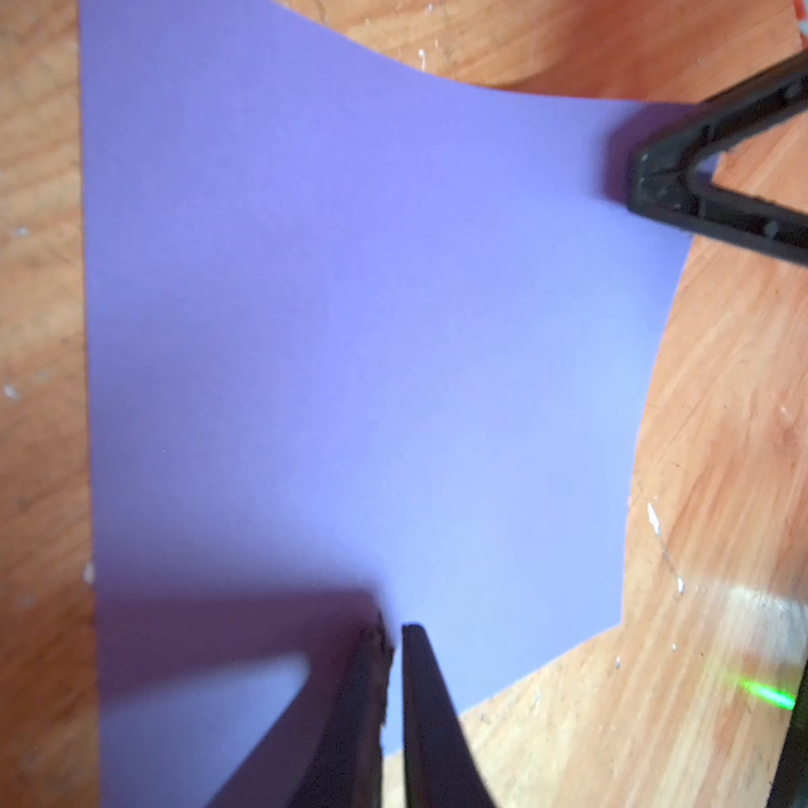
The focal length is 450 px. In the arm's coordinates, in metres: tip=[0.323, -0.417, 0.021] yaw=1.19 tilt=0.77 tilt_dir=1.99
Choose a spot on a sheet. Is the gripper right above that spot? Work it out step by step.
Sheet: at (361, 316)
Spot straight below the gripper: (376, 644)
Gap right in the image: about -0.006 m
Gap up in the image: about 0.066 m
Image right, in the arm's axes = (cos(yaw), sin(yaw)) = (cos(1.19), sin(1.19)) = (0.372, 0.928)
Image up, in the arm's axes = (-sin(yaw), cos(yaw)) = (-0.928, 0.372)
Move = gap right * image right + gap up * image up = -0.006 * (0.372, 0.928) + 0.066 * (-0.928, 0.372) = (-0.063, 0.019) m
Target = tip + move = (0.323, -0.417) + (-0.063, 0.019) = (0.260, -0.398) m
Length of the move = sqrt((-0.063)^2 + 0.019^2) = 0.066 m
Lined up (within 0.02 m)? 0.066 >= 0.02, so no
